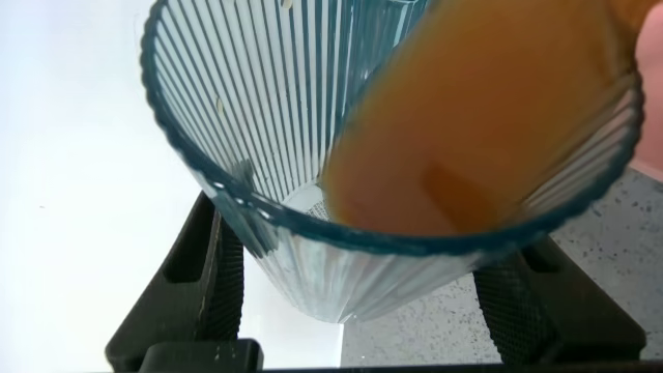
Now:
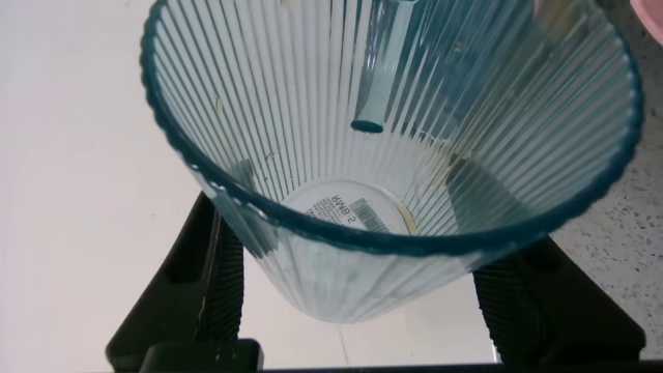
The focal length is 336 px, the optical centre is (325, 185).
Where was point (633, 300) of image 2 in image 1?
[466, 326]
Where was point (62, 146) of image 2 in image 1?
out of view
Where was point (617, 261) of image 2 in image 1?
[463, 290]
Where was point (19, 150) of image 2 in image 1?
out of view
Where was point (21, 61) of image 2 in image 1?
out of view
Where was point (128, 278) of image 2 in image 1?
out of view
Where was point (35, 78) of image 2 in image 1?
out of view
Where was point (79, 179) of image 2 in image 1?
out of view
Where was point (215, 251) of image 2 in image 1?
on the gripper
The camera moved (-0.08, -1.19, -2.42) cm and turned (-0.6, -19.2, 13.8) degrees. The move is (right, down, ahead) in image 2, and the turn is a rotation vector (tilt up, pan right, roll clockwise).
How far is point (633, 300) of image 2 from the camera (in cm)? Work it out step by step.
Same point in image 1: (466, 326)
Lens distortion: small
With the camera's turn undone = (466, 326) rotated by (0.6, 19.2, -13.8) degrees = (666, 295)
Disparity in x = 666 - 633 = 33 px
Pixels from centre = 666 - 325 = 341 px
Depth = (focal length × move right - pixels from centre × move ahead) / disparity = (336 × (-0.08) - 341 × (-2.42)) / 33 = (-26.88 - (-825.22)) / 33 = 798.34 / 33 = 24.2 cm
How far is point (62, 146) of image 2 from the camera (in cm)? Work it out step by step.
Same point in image 1: out of view, so can't triangulate
Depth ≈ 45.3 cm
